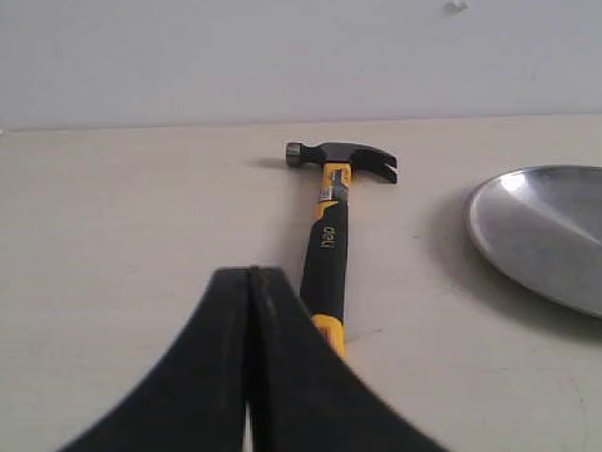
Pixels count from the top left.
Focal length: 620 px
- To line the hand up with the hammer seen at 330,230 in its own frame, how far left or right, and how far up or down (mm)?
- It's 60 mm to the right and 145 mm down in the gripper's frame.
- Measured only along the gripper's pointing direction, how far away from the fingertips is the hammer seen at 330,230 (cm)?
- About 30.4 cm, forward only.
